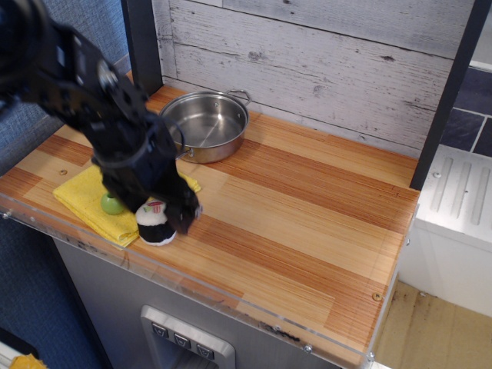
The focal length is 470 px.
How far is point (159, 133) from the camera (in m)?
0.353
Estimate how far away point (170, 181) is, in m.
0.368
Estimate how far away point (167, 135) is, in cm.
36.3
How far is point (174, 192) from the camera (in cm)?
36.1
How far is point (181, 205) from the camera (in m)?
0.369
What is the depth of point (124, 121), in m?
0.315
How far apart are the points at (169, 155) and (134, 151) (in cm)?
4.9
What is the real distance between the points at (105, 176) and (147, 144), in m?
0.075
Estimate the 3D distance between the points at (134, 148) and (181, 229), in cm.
9.1
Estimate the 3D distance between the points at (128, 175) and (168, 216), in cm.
4.8
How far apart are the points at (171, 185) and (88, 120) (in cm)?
8.6
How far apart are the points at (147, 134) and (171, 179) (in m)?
0.044
